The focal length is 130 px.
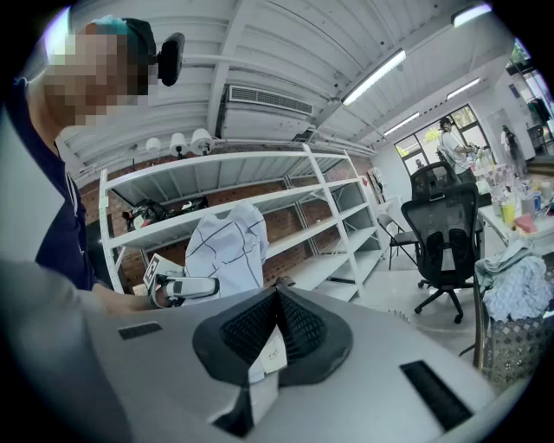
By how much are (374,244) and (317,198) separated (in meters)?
1.27

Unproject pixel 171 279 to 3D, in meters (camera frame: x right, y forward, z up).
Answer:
(-0.182, 0.175, -0.098)

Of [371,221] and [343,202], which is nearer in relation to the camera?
[371,221]

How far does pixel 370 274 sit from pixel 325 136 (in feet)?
8.34

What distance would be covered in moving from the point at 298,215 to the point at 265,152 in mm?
1010

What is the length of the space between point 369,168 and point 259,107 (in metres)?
4.39

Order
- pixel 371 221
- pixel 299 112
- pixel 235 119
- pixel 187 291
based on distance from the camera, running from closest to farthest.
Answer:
pixel 187 291 < pixel 235 119 < pixel 299 112 < pixel 371 221

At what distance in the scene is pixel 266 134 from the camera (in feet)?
5.71

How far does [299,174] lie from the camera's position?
2.03m

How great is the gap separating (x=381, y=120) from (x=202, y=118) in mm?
3961

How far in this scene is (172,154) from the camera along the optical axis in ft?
2.83

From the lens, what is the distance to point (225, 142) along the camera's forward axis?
4.903ft

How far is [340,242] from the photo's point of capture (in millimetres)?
1411

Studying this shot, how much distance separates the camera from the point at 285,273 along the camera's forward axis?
1519mm

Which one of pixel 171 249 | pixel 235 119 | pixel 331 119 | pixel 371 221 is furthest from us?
pixel 331 119

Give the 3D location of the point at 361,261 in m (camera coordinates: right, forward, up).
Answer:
(1.271, 1.769, -0.608)

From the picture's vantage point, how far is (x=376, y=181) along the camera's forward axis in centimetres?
324.8

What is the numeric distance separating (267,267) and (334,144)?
2.91 meters

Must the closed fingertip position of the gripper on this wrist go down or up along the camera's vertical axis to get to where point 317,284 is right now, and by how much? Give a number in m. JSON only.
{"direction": "down", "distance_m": 0.496}

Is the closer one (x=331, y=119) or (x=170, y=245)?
(x=170, y=245)

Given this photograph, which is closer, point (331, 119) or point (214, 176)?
point (214, 176)

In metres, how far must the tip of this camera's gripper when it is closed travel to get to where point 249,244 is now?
0.10

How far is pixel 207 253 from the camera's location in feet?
0.66

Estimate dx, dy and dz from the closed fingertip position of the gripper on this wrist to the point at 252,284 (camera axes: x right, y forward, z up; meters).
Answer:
(-0.033, 0.079, -0.041)

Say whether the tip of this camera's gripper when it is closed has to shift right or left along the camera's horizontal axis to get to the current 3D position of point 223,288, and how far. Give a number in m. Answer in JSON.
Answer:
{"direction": "left", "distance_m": 0.076}

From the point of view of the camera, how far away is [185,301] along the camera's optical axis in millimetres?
169

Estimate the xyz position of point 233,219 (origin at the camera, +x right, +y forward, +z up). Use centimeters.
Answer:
(-8.2, 22.7, 0.5)
